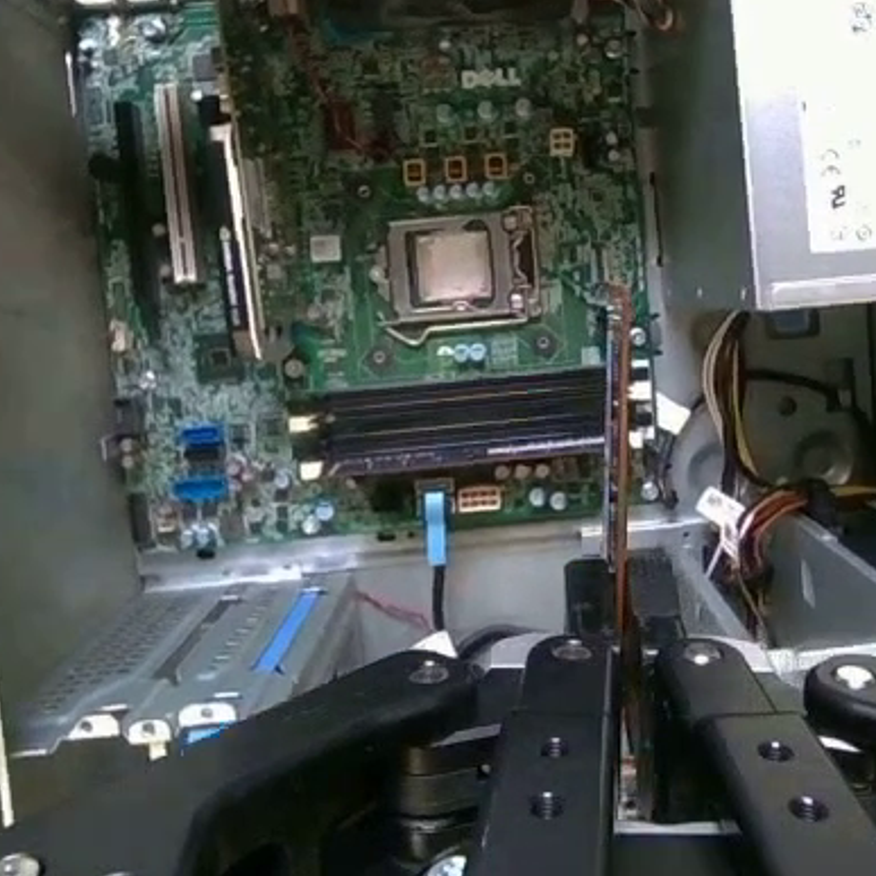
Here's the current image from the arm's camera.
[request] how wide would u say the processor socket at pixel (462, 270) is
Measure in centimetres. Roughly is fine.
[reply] 5 centimetres
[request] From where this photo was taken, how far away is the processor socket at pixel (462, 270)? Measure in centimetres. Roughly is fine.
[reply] 40 centimetres
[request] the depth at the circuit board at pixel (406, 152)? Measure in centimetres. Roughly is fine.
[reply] 41 centimetres
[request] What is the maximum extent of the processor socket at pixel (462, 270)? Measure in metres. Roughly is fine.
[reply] 0.07 metres
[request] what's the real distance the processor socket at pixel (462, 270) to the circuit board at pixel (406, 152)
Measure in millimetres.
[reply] 59 millimetres
